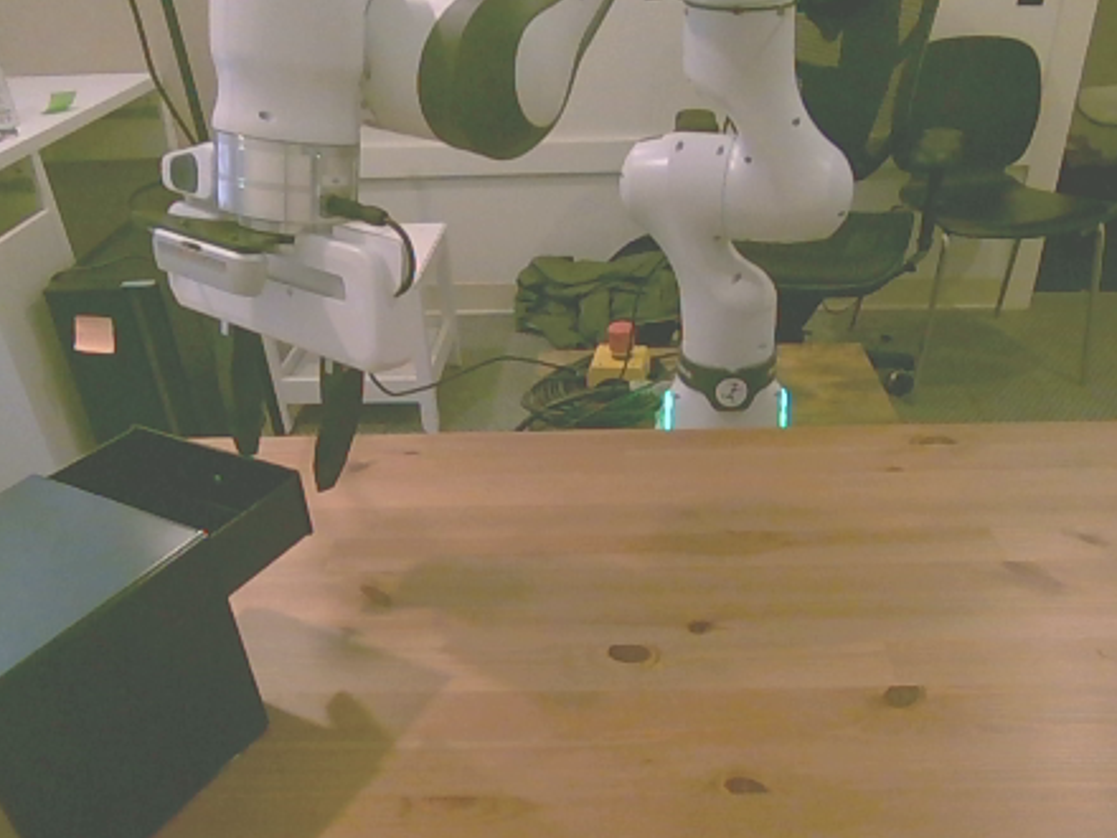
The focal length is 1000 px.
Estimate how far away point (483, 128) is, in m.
0.59
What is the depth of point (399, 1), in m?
0.59
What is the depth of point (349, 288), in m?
0.59
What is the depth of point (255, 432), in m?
0.71
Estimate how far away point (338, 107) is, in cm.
57.9
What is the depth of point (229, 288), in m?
0.65
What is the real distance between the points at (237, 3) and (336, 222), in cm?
12.4
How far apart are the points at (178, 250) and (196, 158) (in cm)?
7.9
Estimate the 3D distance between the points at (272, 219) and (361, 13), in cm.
12.8
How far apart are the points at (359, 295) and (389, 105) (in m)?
0.13
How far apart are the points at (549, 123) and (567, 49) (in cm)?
4.3
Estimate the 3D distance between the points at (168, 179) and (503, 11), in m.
0.24
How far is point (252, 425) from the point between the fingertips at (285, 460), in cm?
4.2
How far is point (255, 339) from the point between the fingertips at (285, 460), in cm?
8.6
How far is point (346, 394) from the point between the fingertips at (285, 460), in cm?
8.9
